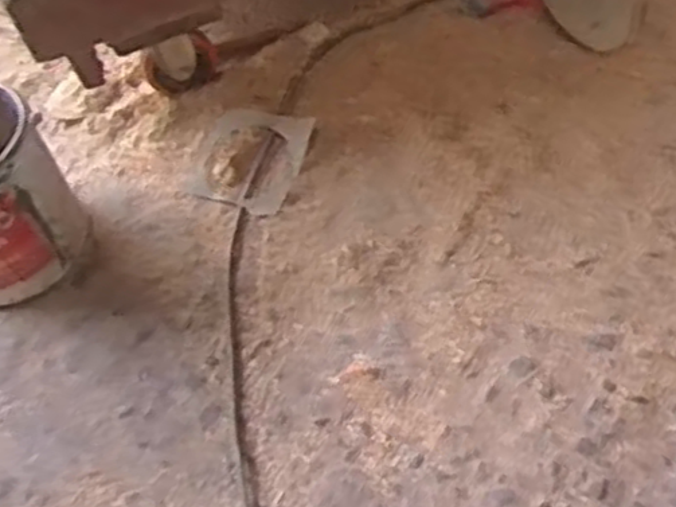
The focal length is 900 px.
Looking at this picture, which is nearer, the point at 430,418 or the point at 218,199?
the point at 430,418

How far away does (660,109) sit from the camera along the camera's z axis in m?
1.12

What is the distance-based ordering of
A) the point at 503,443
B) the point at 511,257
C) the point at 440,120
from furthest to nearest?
the point at 440,120 > the point at 511,257 > the point at 503,443

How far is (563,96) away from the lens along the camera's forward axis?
115.8cm

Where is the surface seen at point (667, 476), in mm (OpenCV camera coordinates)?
(321, 217, 867)

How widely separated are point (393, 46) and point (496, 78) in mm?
149

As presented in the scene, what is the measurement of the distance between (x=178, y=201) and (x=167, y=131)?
116 millimetres

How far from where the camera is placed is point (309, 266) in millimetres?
1074

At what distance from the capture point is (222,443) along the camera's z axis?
97.5 centimetres

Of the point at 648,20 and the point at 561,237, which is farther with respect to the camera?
the point at 648,20

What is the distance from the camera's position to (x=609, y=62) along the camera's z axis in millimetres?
1176

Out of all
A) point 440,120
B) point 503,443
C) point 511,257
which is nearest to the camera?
point 503,443

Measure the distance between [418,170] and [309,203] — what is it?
14.3 centimetres

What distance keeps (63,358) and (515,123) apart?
2.021 ft

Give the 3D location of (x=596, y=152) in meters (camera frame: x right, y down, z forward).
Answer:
(0.324, -0.126, 1.095)

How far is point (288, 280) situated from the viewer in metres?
1.07

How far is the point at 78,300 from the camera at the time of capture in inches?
43.56

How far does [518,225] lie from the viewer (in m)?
1.05

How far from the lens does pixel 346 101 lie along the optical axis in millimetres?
1174

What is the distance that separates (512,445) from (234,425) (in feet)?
0.96

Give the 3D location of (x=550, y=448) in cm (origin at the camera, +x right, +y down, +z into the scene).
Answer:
(21.2, 19.3, 89.5)

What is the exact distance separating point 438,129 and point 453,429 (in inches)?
16.00

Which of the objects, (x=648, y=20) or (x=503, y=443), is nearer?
(x=503, y=443)
